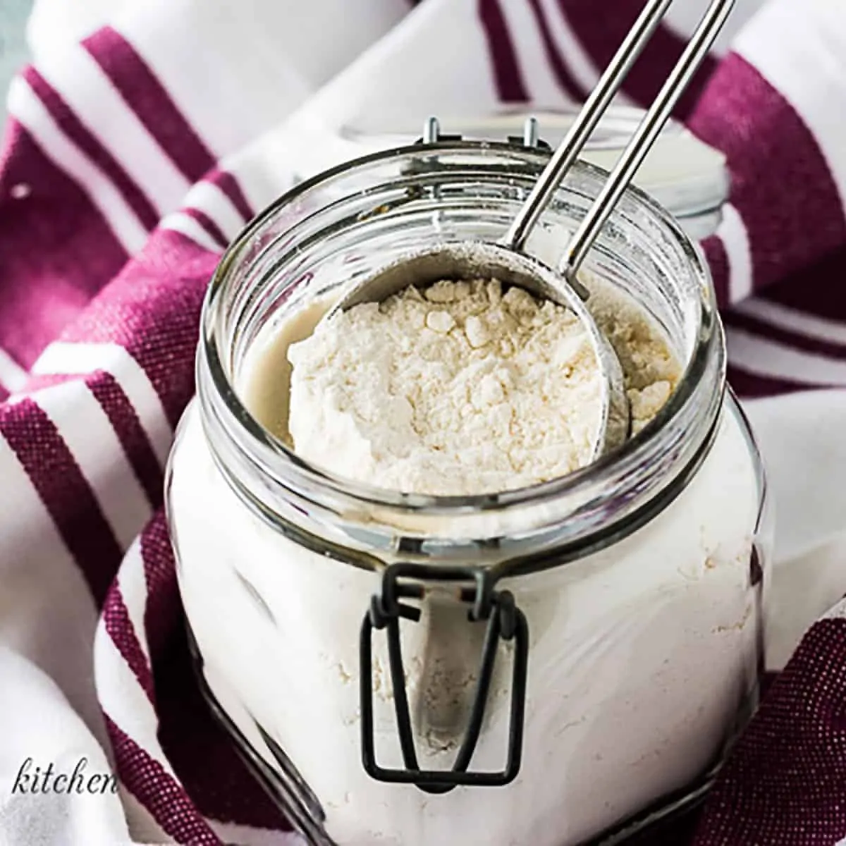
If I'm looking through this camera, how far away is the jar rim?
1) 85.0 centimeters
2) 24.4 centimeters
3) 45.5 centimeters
3

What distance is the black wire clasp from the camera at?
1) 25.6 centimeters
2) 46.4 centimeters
2

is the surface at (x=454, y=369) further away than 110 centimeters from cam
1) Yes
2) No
2

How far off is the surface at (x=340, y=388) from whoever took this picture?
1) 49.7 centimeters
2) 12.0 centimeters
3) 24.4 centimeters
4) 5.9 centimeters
1

